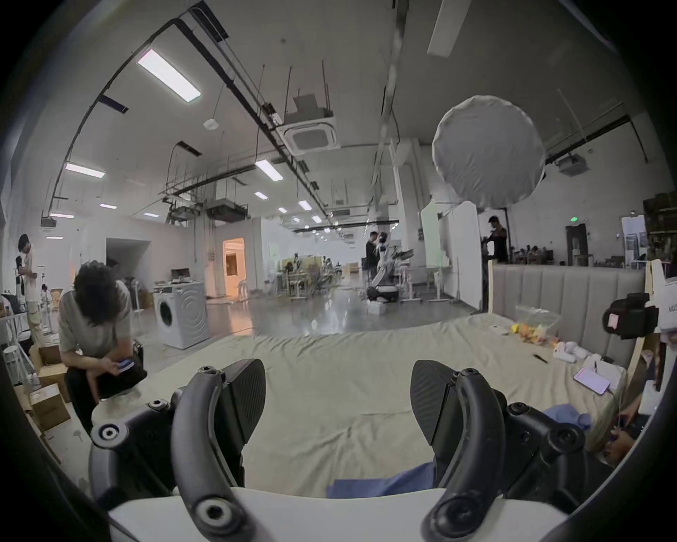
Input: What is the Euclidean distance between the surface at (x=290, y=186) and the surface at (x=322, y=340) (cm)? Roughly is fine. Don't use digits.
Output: eight hundred sixteen centimetres
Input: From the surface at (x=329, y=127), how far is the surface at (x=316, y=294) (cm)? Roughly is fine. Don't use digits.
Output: four hundred seventy-eight centimetres
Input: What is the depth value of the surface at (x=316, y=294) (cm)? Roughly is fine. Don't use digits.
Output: six hundred thirty-seven centimetres
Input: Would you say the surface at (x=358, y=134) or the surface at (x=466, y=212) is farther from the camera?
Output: the surface at (x=358, y=134)
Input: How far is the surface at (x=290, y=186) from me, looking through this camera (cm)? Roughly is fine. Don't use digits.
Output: seven hundred ninety-four centimetres
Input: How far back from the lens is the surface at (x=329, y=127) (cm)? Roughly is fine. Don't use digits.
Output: two hundred eighty-five centimetres
